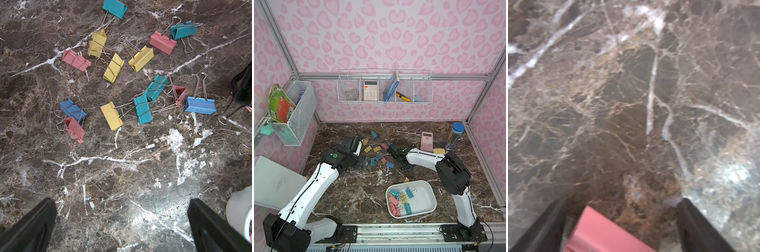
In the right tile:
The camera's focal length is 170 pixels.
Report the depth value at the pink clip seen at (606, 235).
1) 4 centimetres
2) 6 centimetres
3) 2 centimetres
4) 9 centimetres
4

